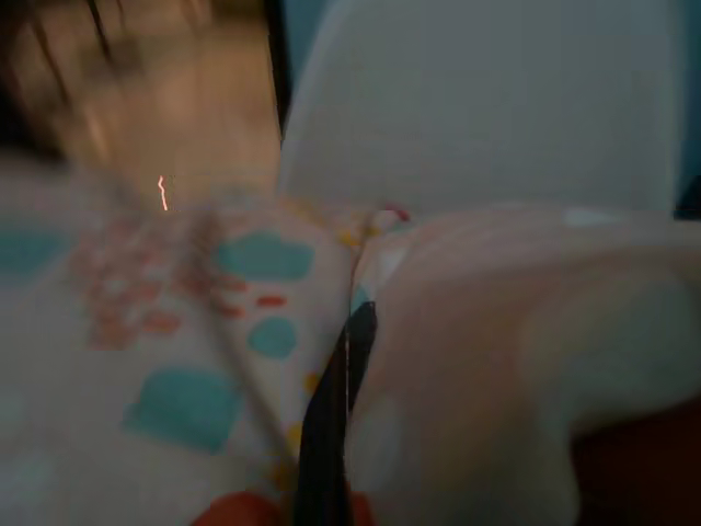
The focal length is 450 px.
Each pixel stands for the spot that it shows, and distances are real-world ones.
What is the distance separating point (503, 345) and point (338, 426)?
0.036 metres

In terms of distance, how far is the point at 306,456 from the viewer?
66mm

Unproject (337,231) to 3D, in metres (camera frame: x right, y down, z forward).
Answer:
(-0.004, -0.007, 0.133)

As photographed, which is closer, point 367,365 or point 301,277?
point 367,365

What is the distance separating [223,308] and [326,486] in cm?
5.7

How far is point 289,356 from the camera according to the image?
0.095 metres

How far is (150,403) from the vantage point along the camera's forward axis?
0.082 meters

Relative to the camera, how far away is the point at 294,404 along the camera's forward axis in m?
0.085

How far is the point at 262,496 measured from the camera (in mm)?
70

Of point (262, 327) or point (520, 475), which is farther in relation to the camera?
point (262, 327)

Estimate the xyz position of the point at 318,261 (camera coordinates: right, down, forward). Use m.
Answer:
(-0.009, 0.001, 0.123)

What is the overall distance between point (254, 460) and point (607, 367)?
6.0 cm

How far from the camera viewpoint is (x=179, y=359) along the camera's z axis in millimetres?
92

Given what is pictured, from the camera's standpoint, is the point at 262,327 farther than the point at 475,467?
Yes

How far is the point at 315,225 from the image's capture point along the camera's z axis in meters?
0.137

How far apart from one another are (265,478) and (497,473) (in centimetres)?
3.7

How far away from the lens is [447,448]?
0.237 feet

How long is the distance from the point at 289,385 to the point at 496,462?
4.0 centimetres

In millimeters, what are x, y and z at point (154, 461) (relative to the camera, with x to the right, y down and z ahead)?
(-32, 33, 73)

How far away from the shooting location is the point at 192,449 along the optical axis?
76mm

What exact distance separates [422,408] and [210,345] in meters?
0.048
